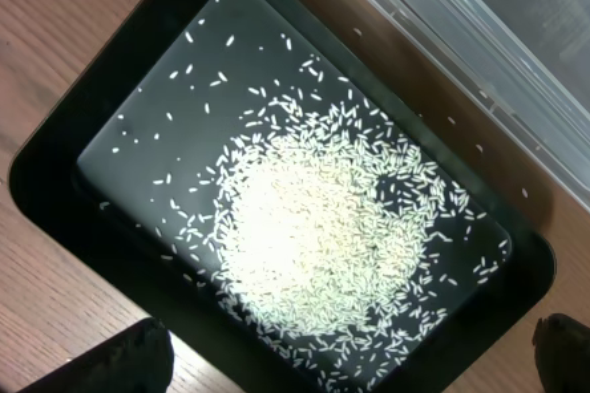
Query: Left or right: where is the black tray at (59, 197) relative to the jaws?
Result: Left, as far as I can tell.
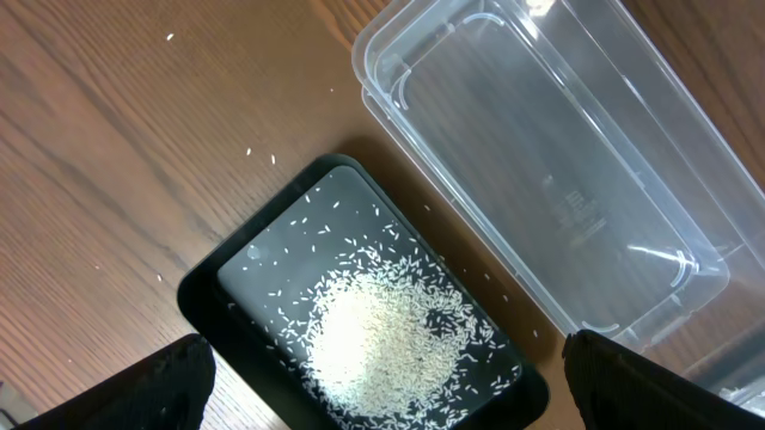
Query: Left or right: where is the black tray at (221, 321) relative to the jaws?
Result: Left, as far as I can tell.
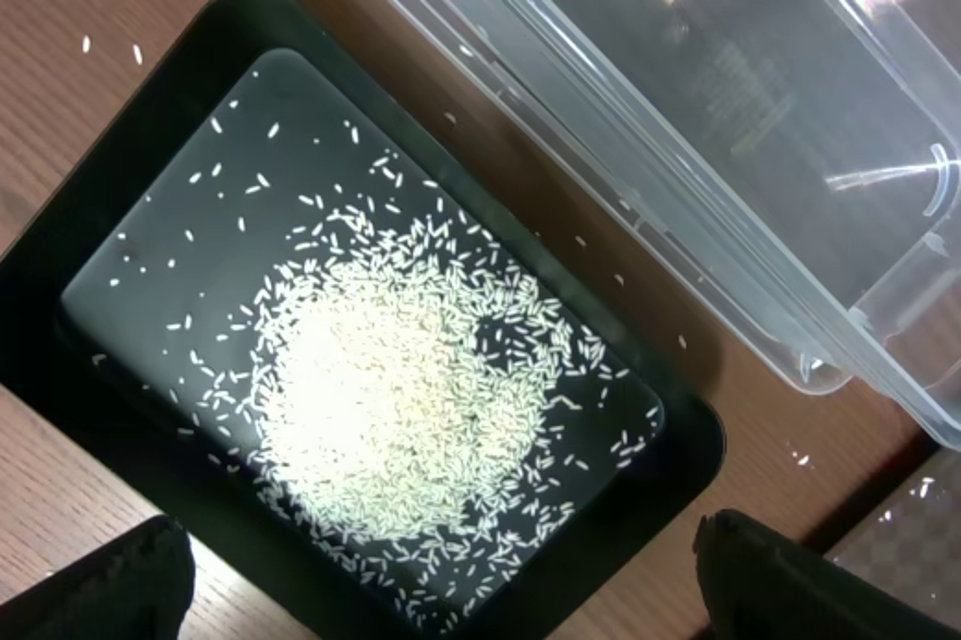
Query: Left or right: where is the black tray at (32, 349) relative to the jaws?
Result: Left, as far as I can tell.
